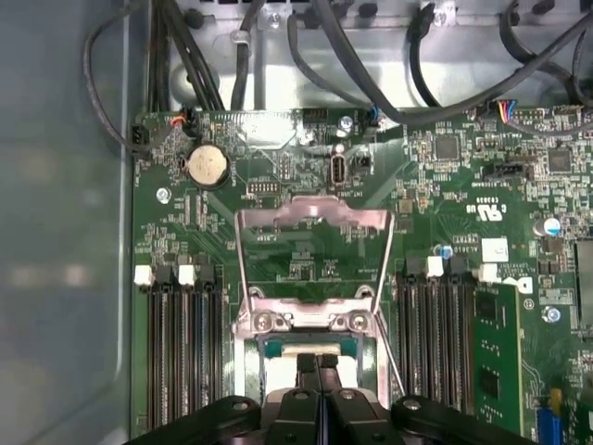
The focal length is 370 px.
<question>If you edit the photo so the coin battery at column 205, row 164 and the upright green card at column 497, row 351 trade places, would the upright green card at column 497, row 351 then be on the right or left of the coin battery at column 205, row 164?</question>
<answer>left</answer>
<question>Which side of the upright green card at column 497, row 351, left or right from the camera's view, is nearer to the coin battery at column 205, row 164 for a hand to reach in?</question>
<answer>left</answer>
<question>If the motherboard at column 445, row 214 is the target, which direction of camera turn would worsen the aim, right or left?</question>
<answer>left</answer>
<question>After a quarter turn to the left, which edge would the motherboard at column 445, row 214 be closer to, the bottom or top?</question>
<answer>top</answer>
